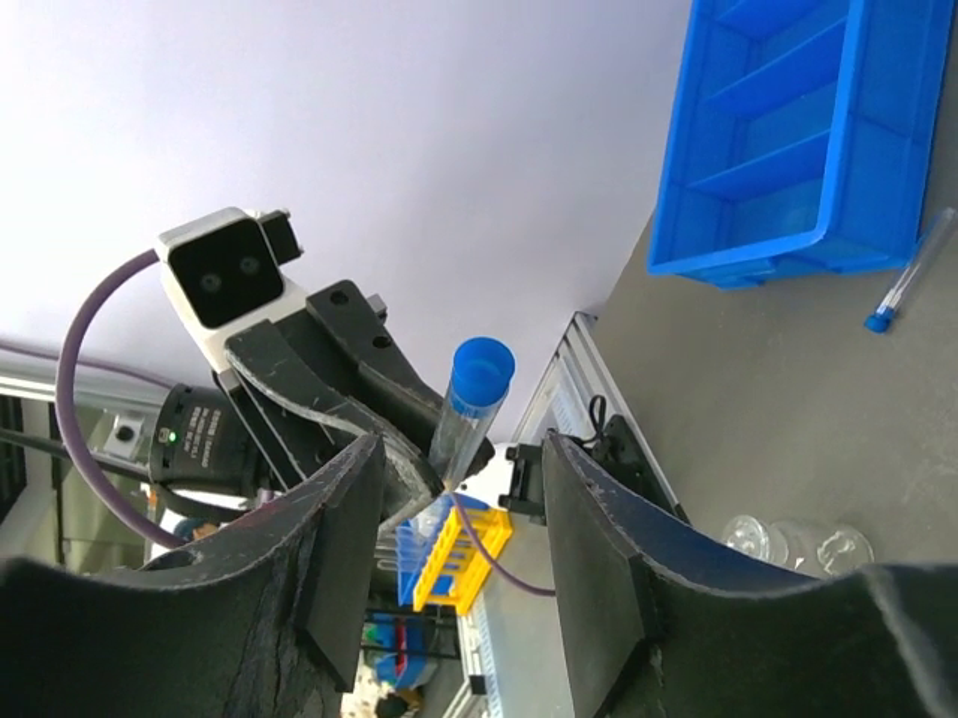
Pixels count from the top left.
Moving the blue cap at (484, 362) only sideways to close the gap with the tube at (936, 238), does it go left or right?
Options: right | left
right
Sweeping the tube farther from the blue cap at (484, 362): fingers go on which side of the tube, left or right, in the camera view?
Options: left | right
left
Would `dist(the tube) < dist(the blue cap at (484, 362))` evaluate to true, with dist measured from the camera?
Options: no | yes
no
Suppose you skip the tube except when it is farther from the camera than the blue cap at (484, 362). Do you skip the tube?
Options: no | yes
no
